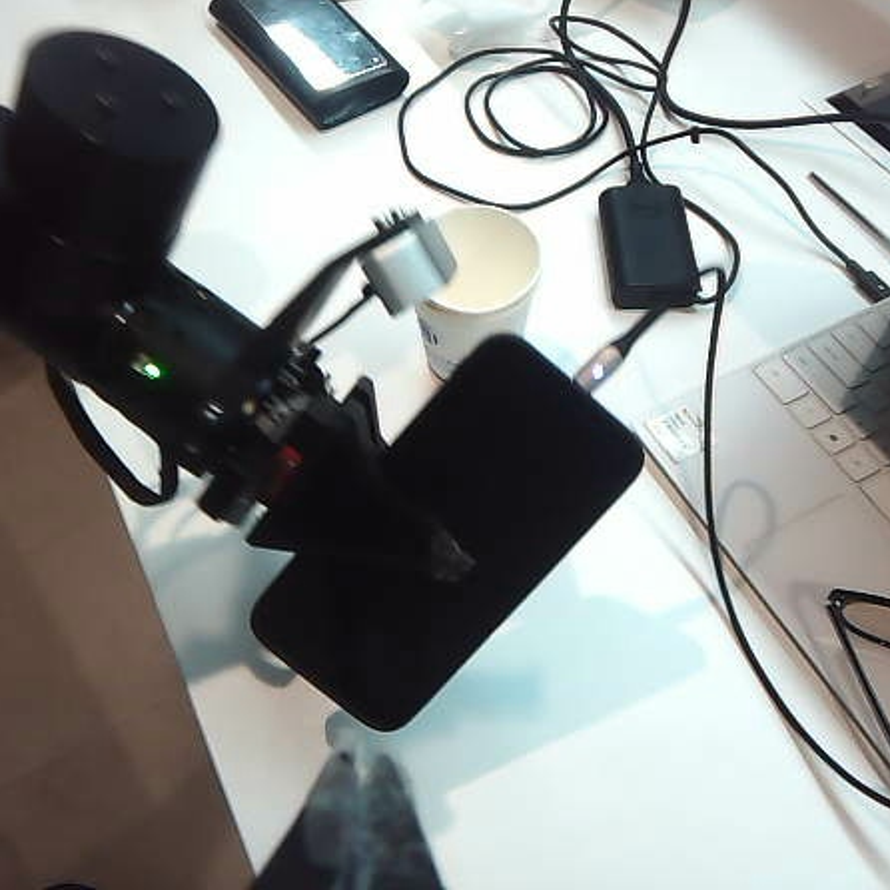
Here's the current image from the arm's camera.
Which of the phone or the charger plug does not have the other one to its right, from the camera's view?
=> The charger plug
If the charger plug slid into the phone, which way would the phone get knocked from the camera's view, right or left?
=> Left
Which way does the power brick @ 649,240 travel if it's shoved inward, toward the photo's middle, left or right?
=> Left
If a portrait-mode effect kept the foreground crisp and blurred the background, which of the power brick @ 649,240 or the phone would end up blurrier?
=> The power brick
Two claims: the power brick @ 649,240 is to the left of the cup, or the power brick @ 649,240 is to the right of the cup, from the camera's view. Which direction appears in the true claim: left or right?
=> Right
